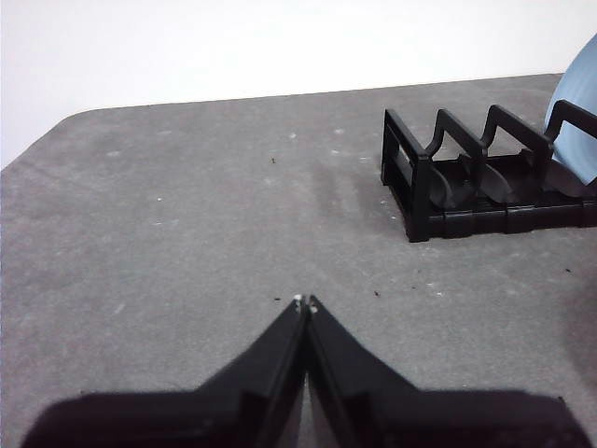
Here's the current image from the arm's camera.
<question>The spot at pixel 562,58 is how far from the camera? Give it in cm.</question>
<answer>I'd estimate 77.1 centimeters.</answer>
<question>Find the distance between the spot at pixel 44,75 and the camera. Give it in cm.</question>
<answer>70.8 centimeters.</answer>
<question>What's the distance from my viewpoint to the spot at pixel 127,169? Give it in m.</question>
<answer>Roughly 0.518 meters from the viewpoint.</answer>
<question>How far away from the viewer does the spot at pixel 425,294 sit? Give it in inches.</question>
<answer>The depth is 12.1 inches.</answer>
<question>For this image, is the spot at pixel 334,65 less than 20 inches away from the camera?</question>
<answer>No.</answer>
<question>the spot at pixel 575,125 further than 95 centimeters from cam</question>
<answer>No.</answer>
